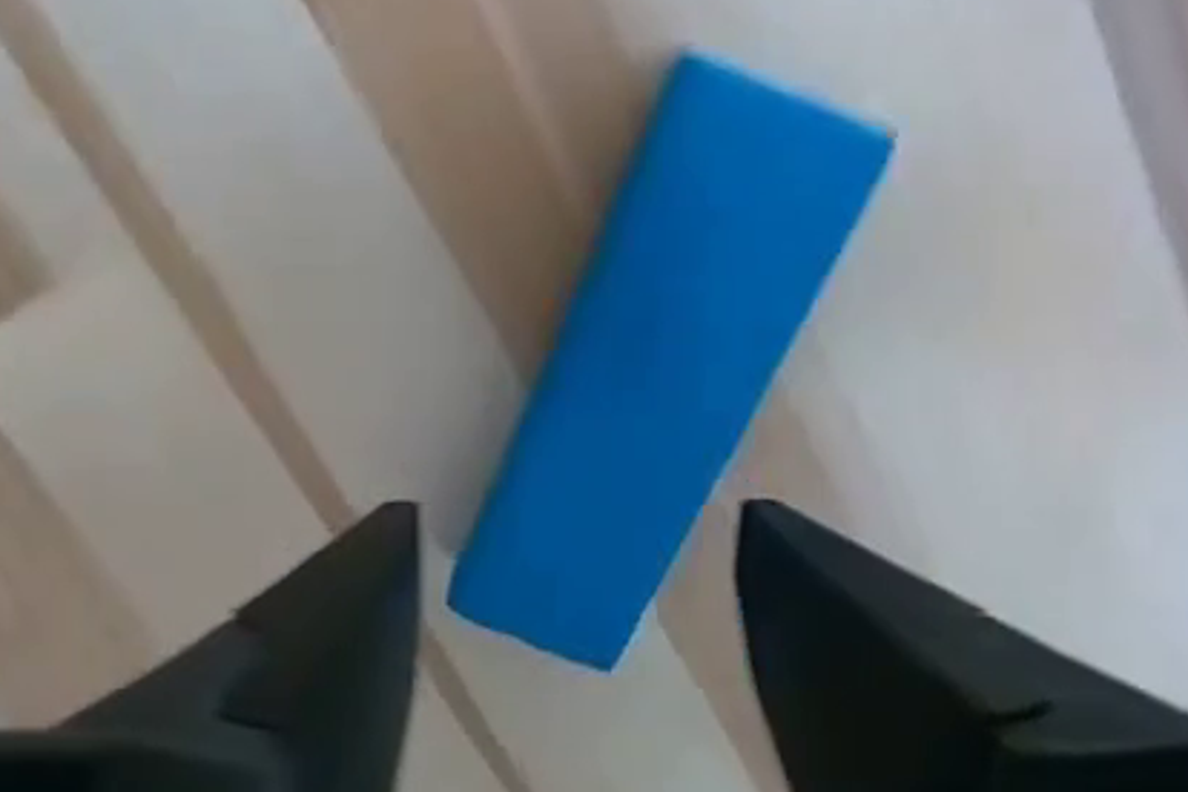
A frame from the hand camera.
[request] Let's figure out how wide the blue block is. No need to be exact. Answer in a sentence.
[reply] A gripper closing on the blue block needs an opening of about 3 cm.
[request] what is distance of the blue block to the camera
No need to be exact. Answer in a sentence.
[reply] In camera coordinates, the blue block has a depth of 13 cm.
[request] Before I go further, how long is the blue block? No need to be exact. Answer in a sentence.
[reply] In real life, the blue block is about 9 cm long.
